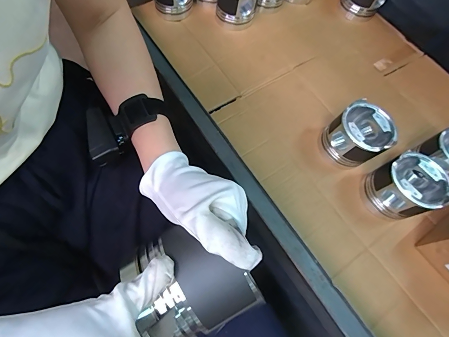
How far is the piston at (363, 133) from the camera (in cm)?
57.1
